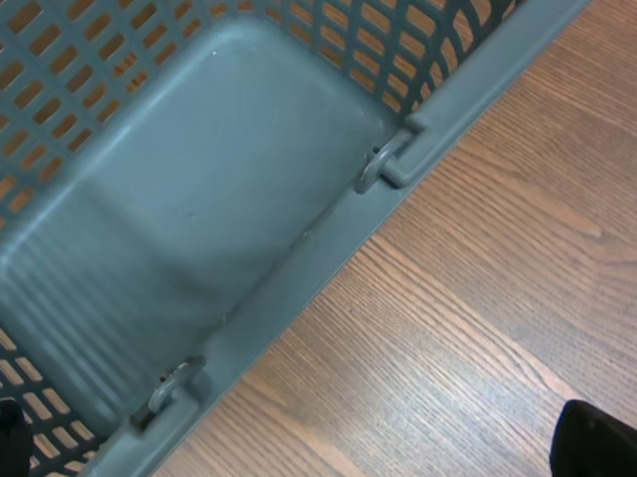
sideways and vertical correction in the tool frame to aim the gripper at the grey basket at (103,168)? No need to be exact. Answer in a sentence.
In the tool frame, pointing the fingers straight at the grey basket at (103,168) calls for a shift of 15 cm to the left and 5 cm down.

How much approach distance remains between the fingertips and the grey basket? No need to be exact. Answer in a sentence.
That'd be 37 cm.

